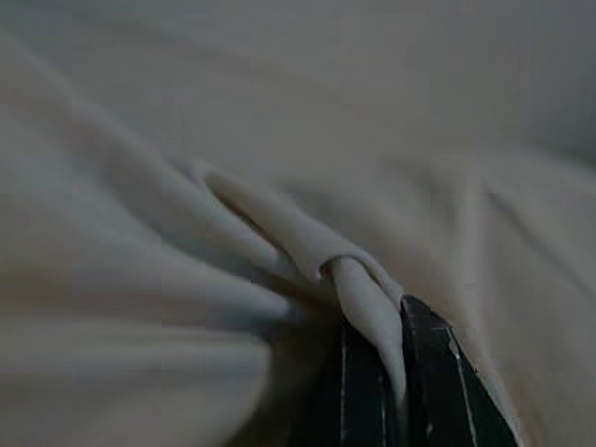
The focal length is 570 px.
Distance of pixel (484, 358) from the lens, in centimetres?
10.5
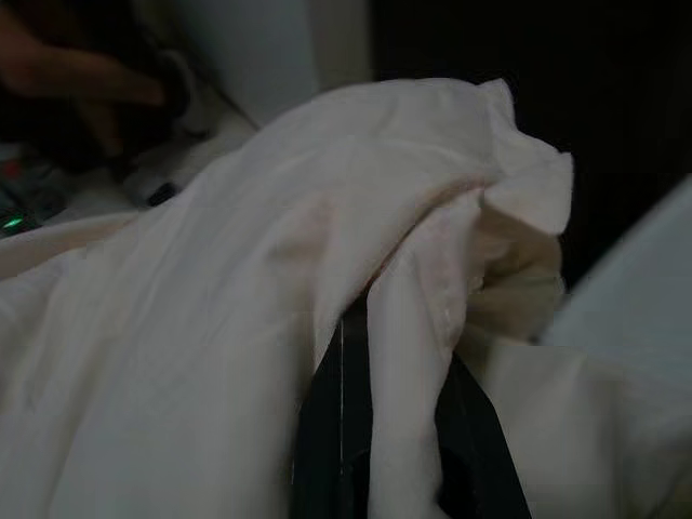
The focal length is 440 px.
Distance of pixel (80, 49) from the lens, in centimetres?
89.3
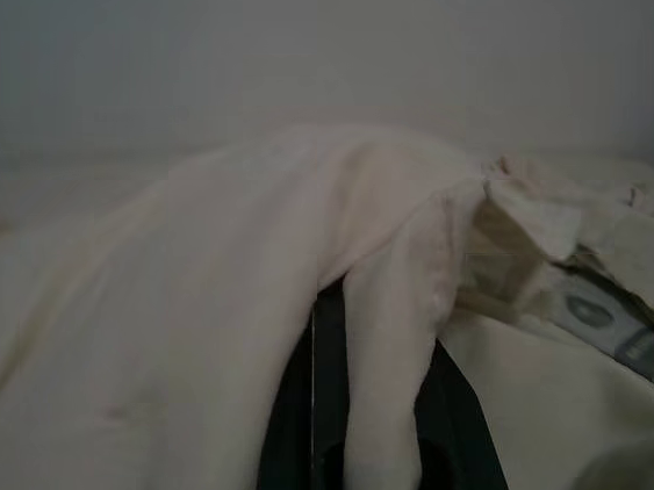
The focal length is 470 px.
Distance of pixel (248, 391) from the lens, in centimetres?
7.4
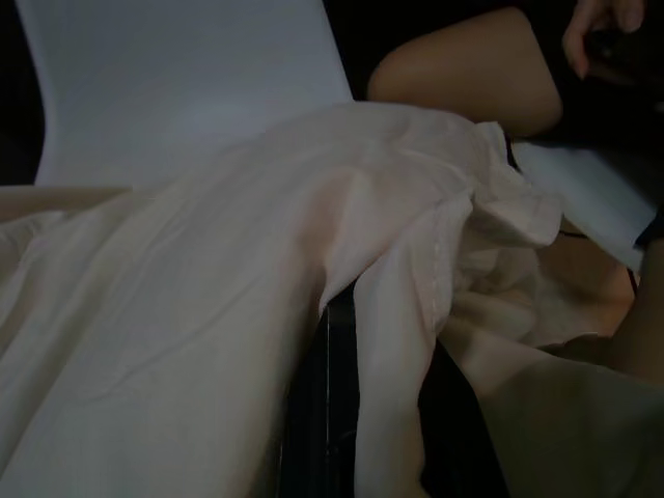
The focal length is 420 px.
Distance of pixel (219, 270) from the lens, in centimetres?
10.1
